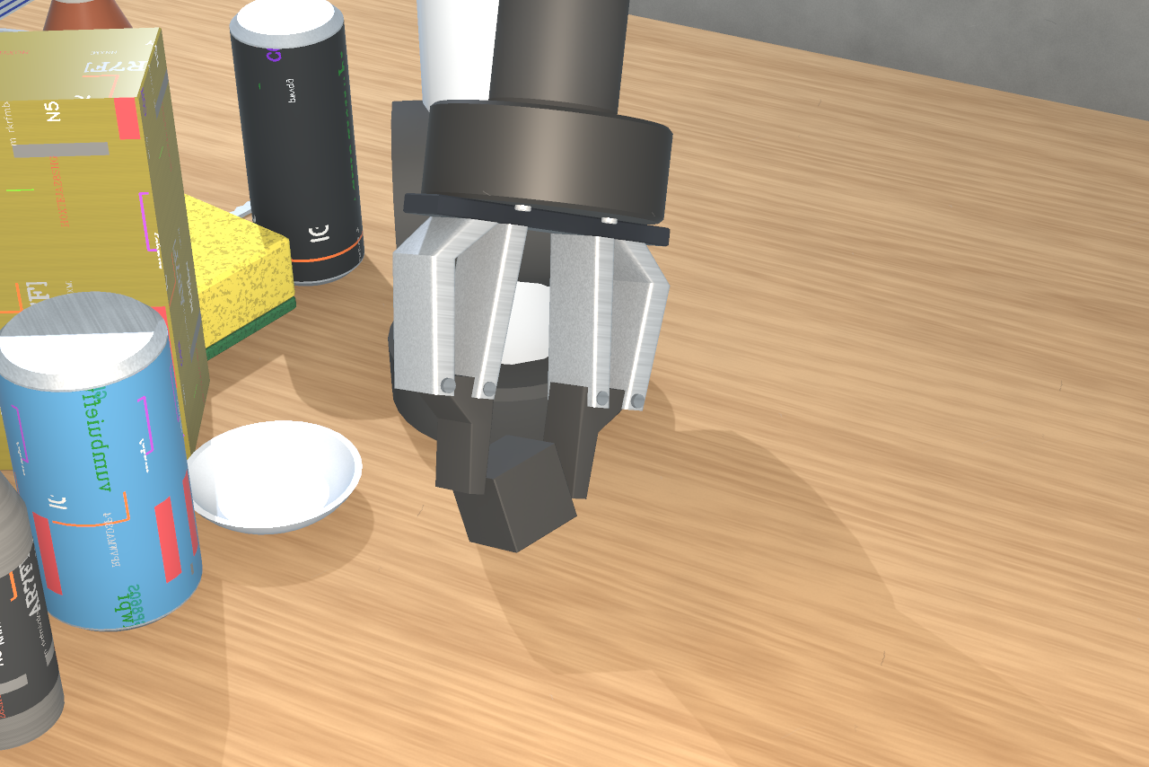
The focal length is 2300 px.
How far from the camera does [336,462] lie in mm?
982

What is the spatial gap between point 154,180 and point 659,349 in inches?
10.17

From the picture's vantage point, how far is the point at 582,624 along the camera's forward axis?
0.903 metres

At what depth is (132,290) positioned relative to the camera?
37.36 inches

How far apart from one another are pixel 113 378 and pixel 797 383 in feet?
1.098

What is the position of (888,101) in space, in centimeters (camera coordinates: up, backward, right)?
(15.5, -126.8, 17.3)

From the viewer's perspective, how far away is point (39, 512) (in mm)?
876

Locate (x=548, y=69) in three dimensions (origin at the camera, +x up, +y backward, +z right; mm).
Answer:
(94, -690, -8)

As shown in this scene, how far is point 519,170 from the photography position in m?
0.674

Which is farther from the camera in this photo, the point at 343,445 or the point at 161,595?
the point at 343,445

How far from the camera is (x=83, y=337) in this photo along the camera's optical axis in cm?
86.0

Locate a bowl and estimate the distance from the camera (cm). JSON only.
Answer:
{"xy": [273, 476], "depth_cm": 98.4}

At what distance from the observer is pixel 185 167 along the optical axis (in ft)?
4.022

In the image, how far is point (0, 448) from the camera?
3.256 ft

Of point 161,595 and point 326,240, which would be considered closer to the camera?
point 161,595

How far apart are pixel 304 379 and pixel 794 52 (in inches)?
16.27

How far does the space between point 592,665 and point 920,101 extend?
501 mm

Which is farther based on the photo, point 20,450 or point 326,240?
point 326,240
